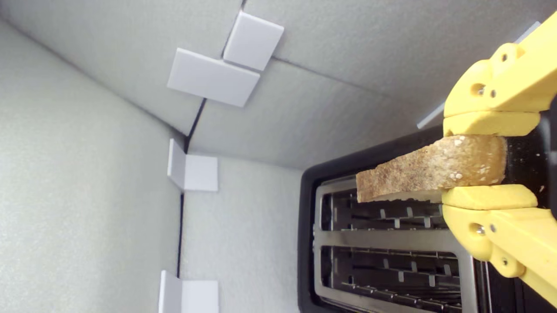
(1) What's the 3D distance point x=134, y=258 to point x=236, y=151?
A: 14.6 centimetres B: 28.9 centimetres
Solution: B
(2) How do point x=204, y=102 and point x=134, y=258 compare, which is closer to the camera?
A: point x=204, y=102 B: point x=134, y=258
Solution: B
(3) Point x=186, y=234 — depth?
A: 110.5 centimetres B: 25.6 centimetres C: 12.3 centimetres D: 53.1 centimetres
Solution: D
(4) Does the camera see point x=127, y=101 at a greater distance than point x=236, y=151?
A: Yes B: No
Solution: B
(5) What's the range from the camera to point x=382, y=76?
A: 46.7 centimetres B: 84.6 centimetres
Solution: A
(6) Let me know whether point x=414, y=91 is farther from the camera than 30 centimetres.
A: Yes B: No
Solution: A
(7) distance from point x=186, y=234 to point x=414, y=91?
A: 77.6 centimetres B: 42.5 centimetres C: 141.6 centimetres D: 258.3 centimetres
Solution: B
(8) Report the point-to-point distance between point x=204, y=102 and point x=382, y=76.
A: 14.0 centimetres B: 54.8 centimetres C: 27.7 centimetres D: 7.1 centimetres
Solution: C
